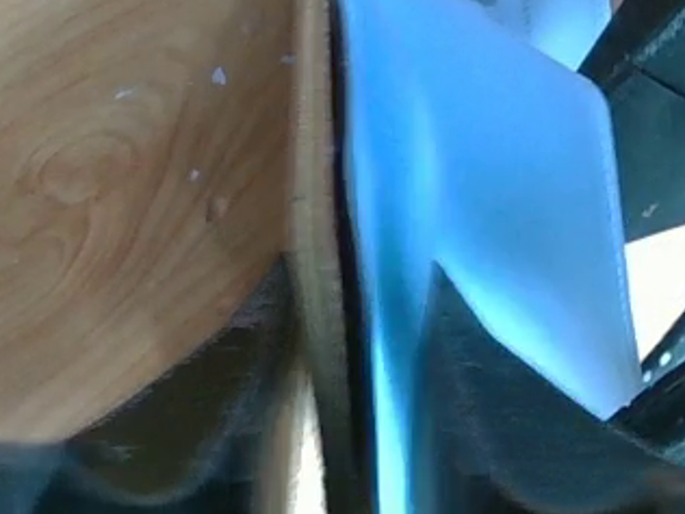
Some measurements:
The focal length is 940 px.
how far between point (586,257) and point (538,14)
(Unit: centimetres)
Approximately 6.3 centimetres
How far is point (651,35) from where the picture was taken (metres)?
Approximately 0.134 metres
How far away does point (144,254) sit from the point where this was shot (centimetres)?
Approximately 14.9 centimetres
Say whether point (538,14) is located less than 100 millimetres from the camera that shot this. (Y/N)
N
